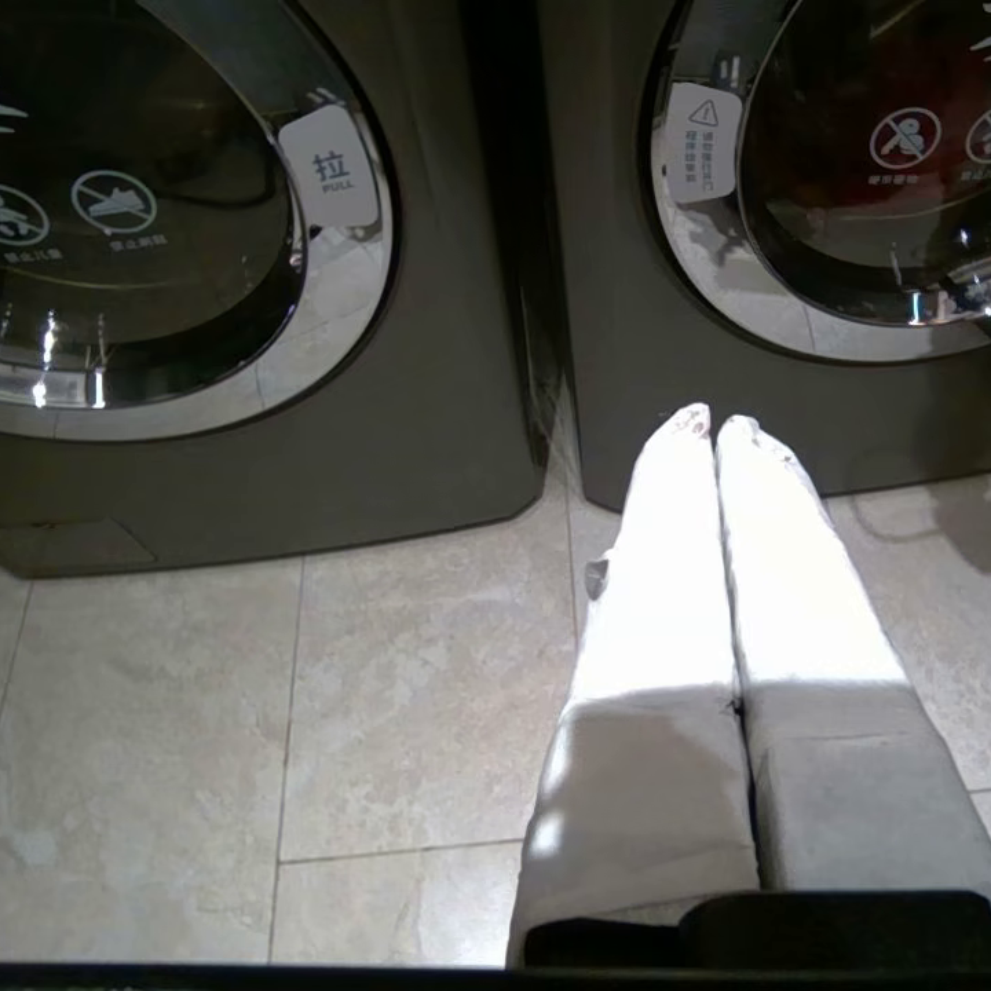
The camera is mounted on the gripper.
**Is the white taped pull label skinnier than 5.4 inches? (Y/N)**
Y

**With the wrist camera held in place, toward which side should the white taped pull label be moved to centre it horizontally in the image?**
right

